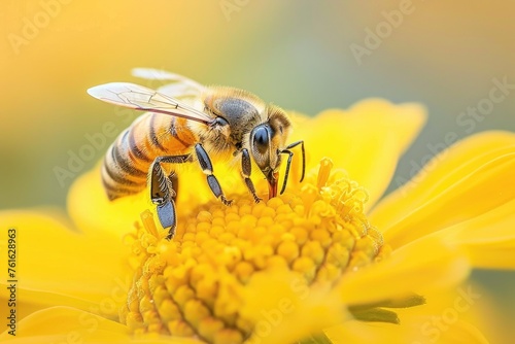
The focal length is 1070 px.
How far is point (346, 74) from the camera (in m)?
0.092
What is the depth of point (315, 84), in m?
0.090
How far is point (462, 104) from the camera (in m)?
0.087
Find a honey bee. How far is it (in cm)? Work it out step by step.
Position in the image: (191, 138)
Edge pixels: (108, 148), (302, 142)
Size in the image = √((302 - 108)² + (148 - 142)²) = 194 px
Actual size ≈ 1.2 cm
Distance from the camera = focal length × actual size / size in the image = 1070 × 1.2 / 194 = 6.6 cm
